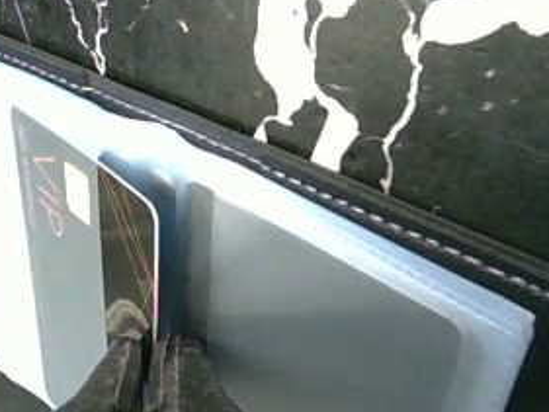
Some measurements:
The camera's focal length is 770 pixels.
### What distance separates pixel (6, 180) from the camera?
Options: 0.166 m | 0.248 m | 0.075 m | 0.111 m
0.166 m

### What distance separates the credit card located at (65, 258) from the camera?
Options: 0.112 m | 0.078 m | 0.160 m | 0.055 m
0.160 m

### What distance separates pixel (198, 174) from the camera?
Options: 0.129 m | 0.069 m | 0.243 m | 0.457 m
0.129 m

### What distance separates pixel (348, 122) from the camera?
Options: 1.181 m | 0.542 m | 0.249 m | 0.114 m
0.114 m

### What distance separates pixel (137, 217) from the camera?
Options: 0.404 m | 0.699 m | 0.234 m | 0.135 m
0.135 m

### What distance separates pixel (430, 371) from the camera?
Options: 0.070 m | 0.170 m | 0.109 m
0.109 m

